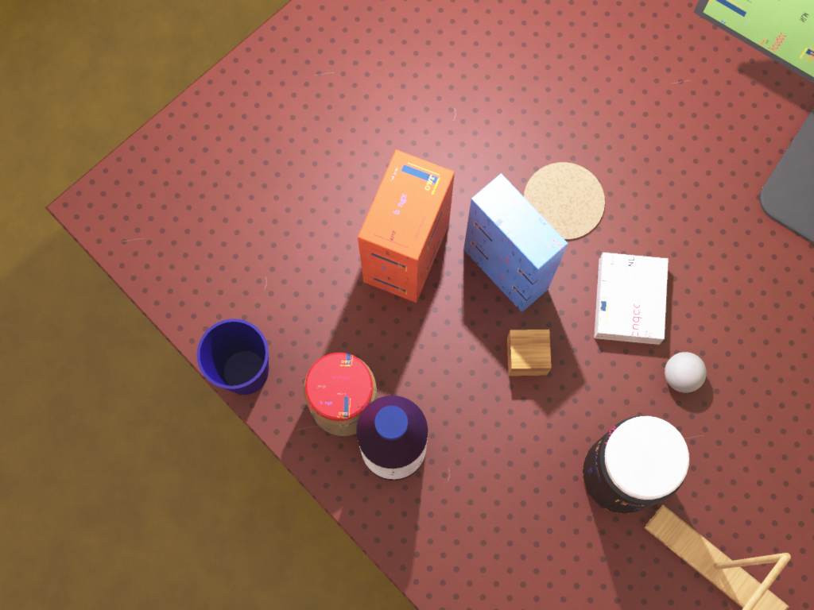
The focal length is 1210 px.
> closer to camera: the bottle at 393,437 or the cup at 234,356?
the bottle
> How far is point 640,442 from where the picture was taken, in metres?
~1.13 meters
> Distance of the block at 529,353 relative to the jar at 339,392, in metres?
~0.21 meters
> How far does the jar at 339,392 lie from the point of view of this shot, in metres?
~1.18 meters
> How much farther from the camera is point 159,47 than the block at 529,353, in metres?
~0.96 meters
